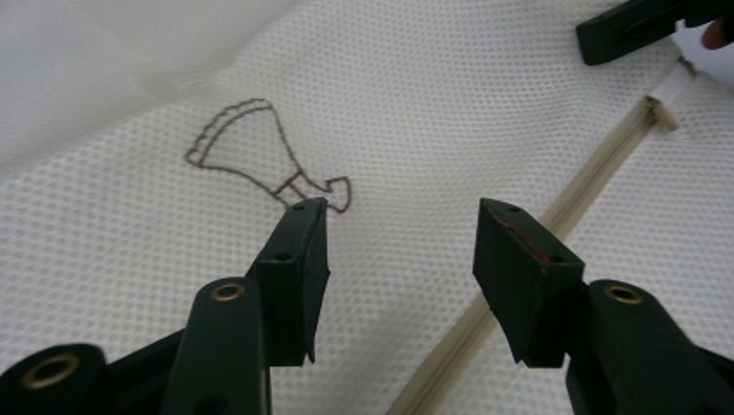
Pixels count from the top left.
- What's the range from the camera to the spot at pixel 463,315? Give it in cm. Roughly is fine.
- Roughly 16 cm.
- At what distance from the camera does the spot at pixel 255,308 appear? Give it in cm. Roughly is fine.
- Roughly 7 cm.
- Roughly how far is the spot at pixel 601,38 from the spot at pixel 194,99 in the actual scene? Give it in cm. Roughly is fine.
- Roughly 22 cm.
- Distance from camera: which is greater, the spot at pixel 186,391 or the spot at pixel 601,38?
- The spot at pixel 601,38.
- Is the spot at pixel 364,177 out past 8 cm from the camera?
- Yes.
